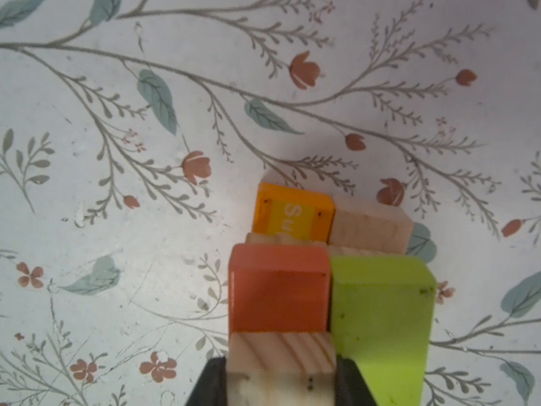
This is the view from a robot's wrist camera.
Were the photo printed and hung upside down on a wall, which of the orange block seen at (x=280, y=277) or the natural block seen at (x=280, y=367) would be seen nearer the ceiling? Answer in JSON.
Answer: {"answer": "the natural block"}
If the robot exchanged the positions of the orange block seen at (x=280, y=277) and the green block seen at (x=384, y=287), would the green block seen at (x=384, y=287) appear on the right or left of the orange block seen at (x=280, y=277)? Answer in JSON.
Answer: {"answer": "left"}
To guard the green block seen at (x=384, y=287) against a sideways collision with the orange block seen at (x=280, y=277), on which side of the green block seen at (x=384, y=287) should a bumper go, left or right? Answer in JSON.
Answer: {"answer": "left"}
